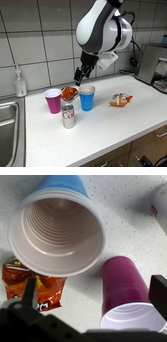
The nearer to the camera, of the spot at [84, 297] and the magenta cup @ [120, 283], is the magenta cup @ [120, 283].
When the spot at [83, 200] and the spot at [101, 207] are compared by distance to the camera, the closer is the spot at [83, 200].
The spot at [15, 260] lies at a distance from the magenta cup @ [120, 283] of about 170 mm.
In this image, the depth of the spot at [6, 309] is roughly 110 mm.
Of the spot at [15, 260] and the spot at [163, 309], nearest the camera position is the spot at [163, 309].
In camera coordinates, the spot at [145, 233] has a depth of 347 mm.
A string stretched from the spot at [101, 207] to the spot at [83, 200] would measure 145 mm.
The distance of the spot at [6, 309] from the spot at [84, 297] is about 332 mm.
